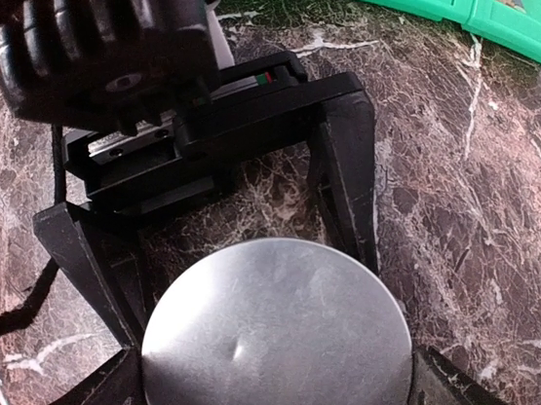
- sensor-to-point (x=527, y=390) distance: 140 mm
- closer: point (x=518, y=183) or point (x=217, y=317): Point (x=217, y=317)
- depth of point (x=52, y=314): 154 mm
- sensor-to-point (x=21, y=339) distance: 148 mm
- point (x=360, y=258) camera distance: 117 mm
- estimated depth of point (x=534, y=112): 205 mm
